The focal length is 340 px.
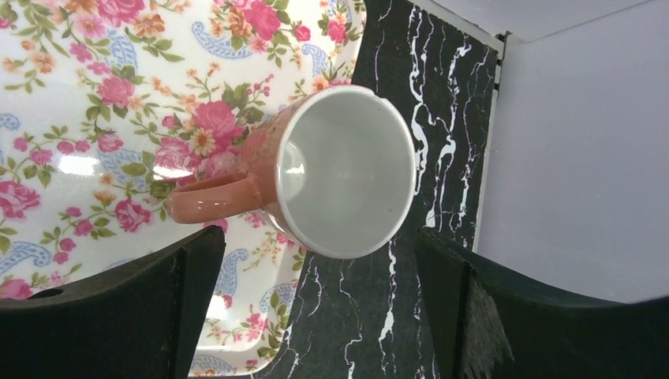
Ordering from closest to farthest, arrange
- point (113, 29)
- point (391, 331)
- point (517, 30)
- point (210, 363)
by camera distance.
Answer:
point (113, 29), point (210, 363), point (391, 331), point (517, 30)

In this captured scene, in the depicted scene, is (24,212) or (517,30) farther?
(517,30)

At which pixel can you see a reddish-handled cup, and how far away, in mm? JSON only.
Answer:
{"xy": [339, 170], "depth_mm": 225}

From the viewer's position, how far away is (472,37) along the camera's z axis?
1.172 ft

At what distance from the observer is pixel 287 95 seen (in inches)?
9.84

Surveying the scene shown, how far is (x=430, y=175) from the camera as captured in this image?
0.337m

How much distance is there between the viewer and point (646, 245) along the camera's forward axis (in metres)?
0.294

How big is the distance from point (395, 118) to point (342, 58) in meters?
0.118

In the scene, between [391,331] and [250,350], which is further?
[391,331]

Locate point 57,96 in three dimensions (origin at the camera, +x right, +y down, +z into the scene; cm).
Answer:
(-15.0, -5.2, 18.2)

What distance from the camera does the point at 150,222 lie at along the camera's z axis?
208mm

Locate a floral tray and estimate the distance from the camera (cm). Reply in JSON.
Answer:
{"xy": [95, 95], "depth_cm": 19.0}

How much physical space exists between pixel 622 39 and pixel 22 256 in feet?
1.635

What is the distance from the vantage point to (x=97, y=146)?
0.192m

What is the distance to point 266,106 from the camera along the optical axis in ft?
0.794

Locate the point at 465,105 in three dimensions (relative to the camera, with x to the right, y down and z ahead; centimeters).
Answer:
(13.7, -9.2, 35.8)

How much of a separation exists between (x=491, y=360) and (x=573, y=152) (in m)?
0.352

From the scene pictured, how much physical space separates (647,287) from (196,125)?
384 mm

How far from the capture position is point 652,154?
0.298 metres
